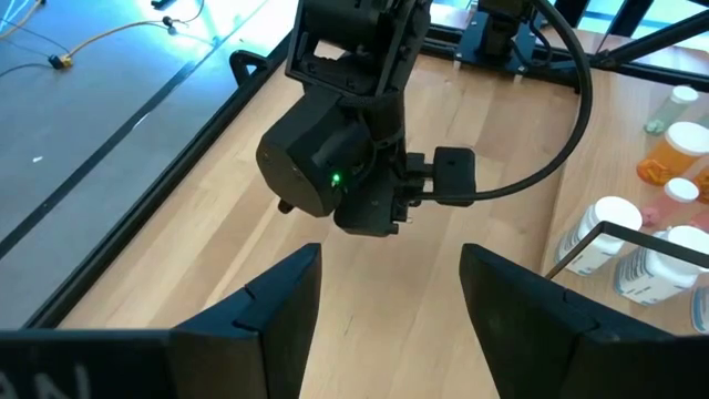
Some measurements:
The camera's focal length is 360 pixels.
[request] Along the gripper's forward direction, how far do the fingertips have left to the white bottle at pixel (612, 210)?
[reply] About 207mm
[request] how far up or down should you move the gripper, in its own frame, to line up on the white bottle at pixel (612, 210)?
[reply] Down: 61mm
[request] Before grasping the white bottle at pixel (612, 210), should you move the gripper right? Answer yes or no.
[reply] Yes
